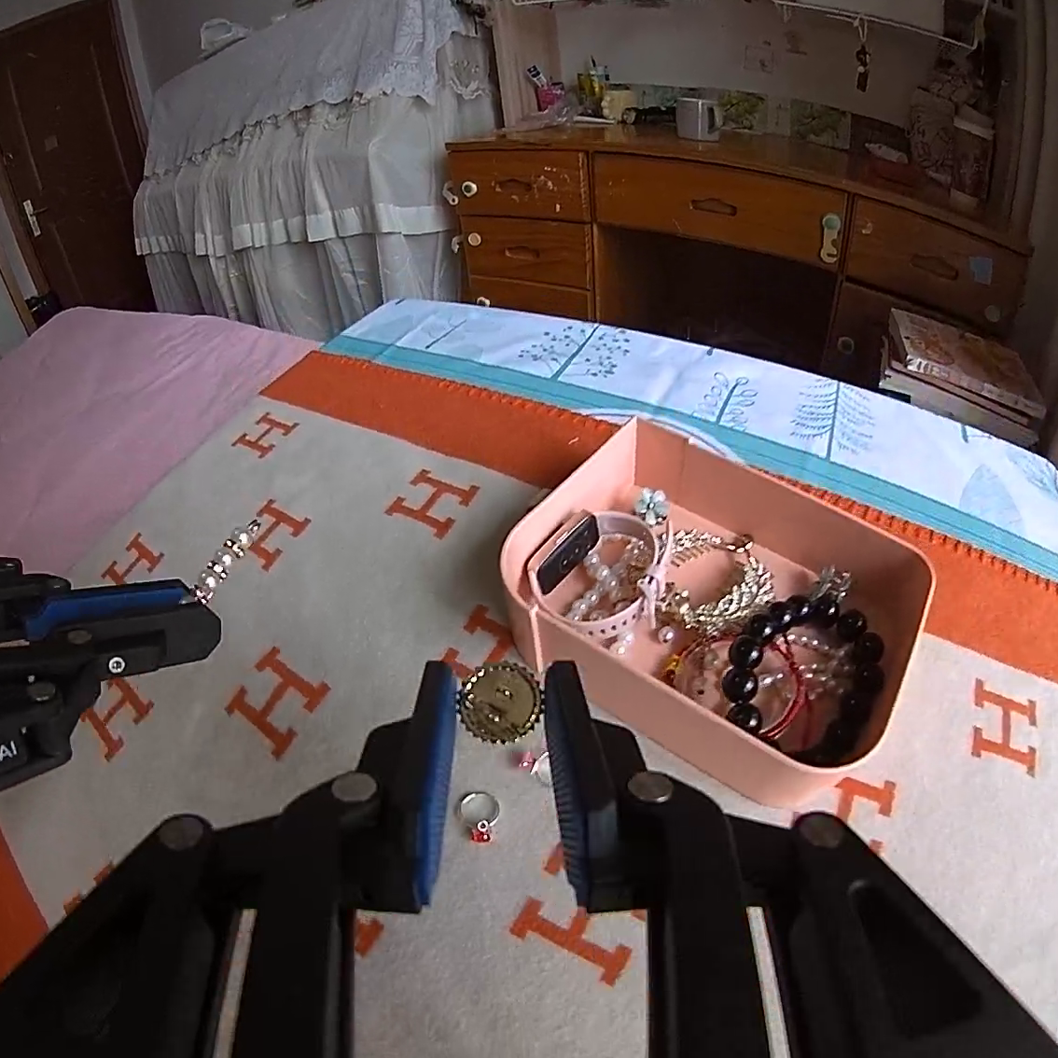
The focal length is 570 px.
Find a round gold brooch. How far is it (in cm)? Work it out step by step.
Pixel: (502, 704)
Edges: (493, 662), (505, 745)
Size in pixels = sqrt((505 - 493)**2 + (745 - 662)**2) = 84 px
Physical size ~ 1.8 cm
Distance from the camera = focal length * physical size / size in pixels = 570 * 1.8 / 84 = 12.2 cm
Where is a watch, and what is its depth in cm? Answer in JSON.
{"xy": [572, 564], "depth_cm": 27.5}
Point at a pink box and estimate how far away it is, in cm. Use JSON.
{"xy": [793, 766], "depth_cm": 16.1}
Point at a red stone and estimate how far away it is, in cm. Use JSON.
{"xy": [479, 813], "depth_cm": 20.8}
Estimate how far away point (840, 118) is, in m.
0.917
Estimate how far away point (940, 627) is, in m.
0.229
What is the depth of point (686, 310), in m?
1.286
